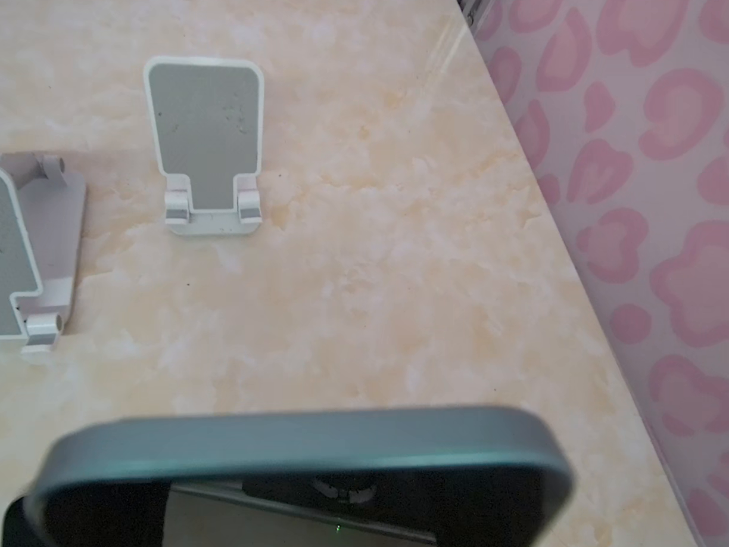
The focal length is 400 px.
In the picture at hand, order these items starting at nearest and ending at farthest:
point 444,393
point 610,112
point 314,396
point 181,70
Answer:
point 181,70, point 314,396, point 444,393, point 610,112

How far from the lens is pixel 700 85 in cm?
34.5

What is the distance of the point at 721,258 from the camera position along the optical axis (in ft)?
1.114

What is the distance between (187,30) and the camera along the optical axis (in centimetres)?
35.4

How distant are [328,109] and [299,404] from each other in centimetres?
24.1

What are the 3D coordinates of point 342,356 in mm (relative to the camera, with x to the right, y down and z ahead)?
(-17, 54, 275)

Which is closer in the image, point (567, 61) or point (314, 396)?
point (314, 396)

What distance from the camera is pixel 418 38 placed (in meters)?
0.438

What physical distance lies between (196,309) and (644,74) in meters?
0.394

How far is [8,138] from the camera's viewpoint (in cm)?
26.2

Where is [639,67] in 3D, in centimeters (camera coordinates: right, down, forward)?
(21.7, -15.5, 38.1)

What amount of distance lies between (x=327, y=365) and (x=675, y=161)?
1.017 ft

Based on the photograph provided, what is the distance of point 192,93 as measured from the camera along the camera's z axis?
0.720ft

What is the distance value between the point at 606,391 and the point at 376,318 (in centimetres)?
18.1

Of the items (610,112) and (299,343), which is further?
(610,112)

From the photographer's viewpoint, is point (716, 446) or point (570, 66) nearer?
point (716, 446)

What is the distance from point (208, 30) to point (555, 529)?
457mm

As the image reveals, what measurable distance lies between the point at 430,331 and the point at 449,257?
6.3 cm

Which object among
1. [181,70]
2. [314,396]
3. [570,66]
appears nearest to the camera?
[181,70]

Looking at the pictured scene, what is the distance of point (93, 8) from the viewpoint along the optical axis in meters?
0.332

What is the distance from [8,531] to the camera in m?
0.169

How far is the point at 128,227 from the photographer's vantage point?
0.263 metres

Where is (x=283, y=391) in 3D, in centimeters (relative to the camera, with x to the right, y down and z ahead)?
(-5.4, 7.3, 25.2)
